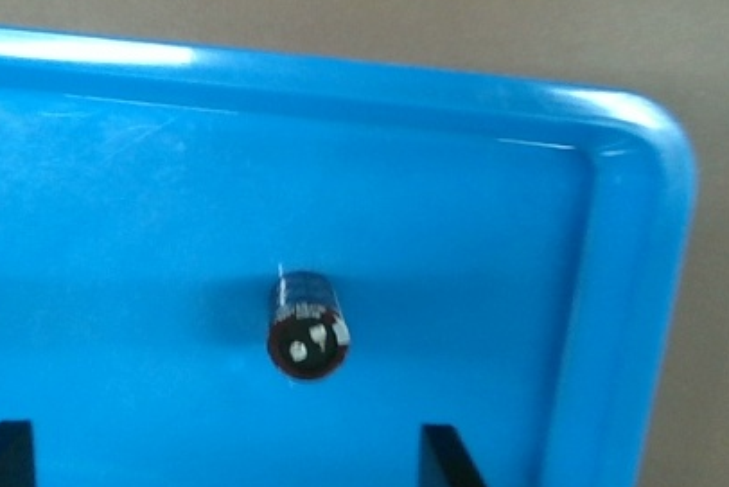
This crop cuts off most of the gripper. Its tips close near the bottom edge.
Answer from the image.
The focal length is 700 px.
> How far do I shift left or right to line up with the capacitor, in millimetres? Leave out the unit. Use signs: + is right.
+23
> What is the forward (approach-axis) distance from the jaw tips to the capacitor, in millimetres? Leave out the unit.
89
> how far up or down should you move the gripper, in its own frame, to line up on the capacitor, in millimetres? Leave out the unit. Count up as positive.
+11
